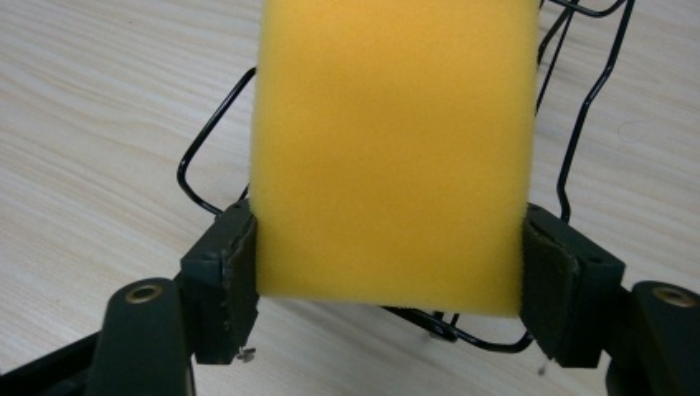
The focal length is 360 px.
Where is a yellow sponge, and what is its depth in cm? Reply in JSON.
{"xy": [392, 144], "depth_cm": 8.2}
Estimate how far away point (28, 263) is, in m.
0.189
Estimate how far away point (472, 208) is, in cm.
8.2
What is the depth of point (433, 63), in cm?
8.0
